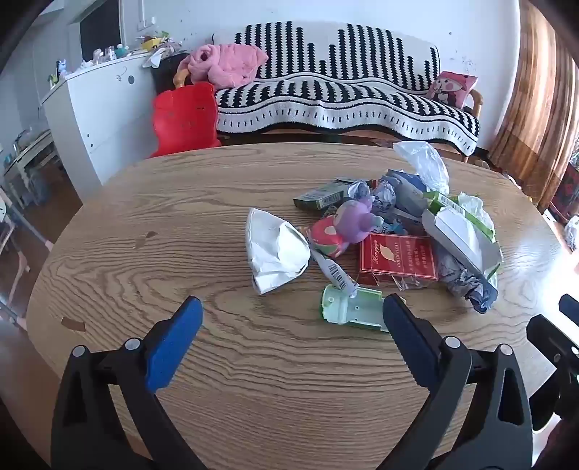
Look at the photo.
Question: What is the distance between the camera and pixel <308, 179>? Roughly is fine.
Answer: 35 centimeters

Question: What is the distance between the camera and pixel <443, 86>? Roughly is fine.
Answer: 83 centimeters

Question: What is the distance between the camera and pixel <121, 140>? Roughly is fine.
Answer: 97 centimeters

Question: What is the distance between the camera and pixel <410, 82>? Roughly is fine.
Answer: 106 centimeters

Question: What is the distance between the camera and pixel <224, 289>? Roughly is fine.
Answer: 22 centimeters

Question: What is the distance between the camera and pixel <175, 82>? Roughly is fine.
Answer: 83 centimeters

